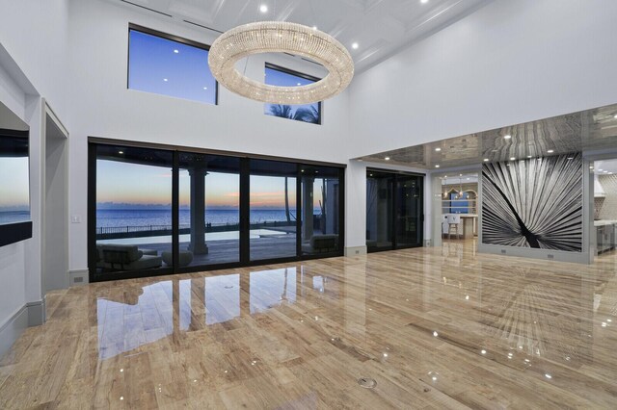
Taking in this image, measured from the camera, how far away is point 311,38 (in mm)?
3268

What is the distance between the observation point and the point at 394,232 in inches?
386

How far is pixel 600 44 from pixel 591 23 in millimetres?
352

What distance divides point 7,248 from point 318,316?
134 inches

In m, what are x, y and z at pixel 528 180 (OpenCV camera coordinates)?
(6.43, -0.72, 8.24)

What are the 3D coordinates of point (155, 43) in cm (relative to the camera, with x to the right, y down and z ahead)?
(-325, -343, 601)

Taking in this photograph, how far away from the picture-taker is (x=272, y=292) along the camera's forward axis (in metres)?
4.71

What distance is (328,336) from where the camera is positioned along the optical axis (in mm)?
3068

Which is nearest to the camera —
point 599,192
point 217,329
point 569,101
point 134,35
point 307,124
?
point 217,329

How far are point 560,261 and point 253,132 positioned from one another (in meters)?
8.68

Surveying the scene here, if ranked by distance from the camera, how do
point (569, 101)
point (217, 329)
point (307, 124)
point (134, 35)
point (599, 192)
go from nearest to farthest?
point (217, 329) < point (569, 101) < point (134, 35) < point (307, 124) < point (599, 192)

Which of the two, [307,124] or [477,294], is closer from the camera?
[477,294]

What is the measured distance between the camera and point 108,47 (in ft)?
17.7

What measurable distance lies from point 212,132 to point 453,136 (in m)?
5.16

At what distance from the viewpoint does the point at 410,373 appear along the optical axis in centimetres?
237

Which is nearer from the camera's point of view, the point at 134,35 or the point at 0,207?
the point at 0,207

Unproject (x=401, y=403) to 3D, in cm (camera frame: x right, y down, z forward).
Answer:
(66, 141, 200)

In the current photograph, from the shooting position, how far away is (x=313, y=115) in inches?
316

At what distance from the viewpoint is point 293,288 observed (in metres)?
4.96

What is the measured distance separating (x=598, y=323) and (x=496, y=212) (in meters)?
6.04

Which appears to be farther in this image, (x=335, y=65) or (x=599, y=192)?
(x=599, y=192)

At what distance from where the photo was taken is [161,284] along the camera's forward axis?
16.9 ft

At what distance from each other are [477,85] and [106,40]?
23.2ft
